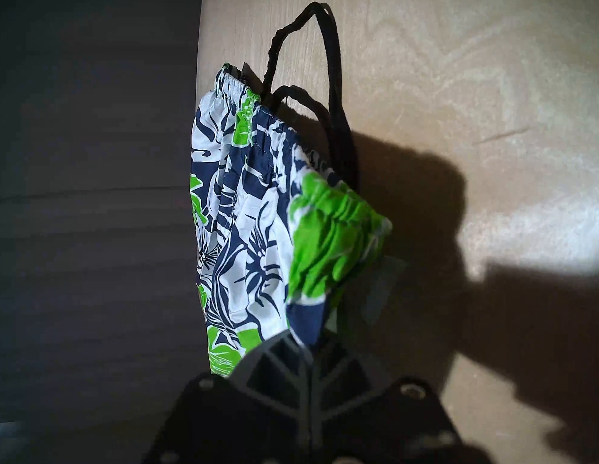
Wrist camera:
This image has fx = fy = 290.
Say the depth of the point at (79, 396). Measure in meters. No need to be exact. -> Around 1.49 m.
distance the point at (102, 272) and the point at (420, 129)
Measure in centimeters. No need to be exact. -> Around 136 cm.
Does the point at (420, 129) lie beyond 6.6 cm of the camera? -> Yes.
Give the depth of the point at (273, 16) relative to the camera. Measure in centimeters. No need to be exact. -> Around 21 cm.
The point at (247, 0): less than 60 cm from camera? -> Yes.
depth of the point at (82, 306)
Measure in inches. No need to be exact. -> Around 46 in.
